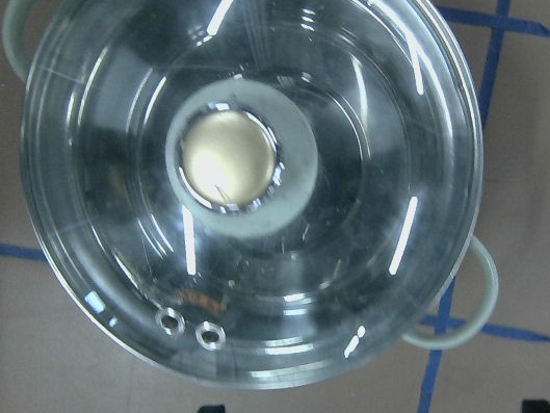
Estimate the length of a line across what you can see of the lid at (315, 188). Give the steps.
Physical span ≈ 23.9 cm
Edge pixels: (25, 188), (479, 188)
Span in pixels = 479 - 25 = 454 px
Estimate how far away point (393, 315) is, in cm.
27.0
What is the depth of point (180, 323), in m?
0.28
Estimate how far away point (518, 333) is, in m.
0.40
